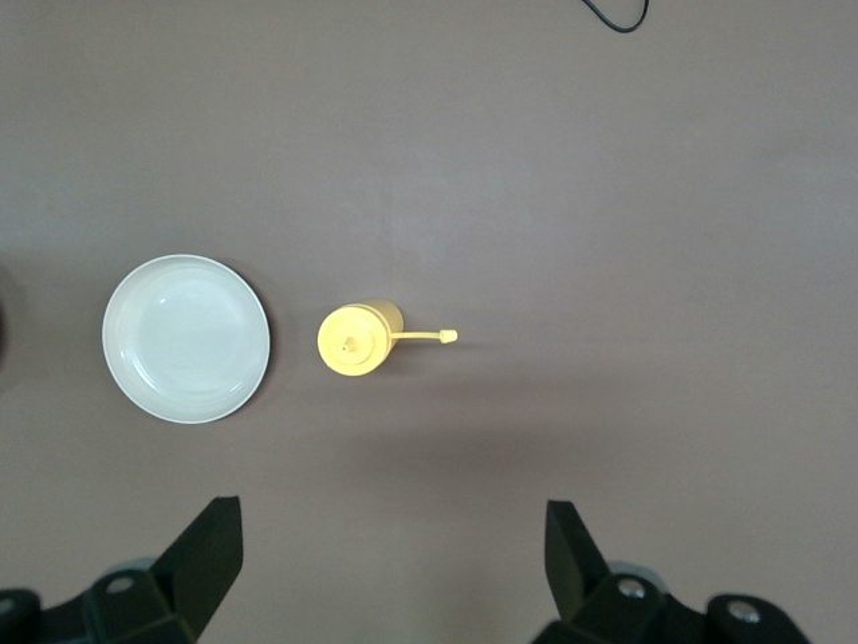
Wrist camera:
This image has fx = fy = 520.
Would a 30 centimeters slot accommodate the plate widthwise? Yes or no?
Yes
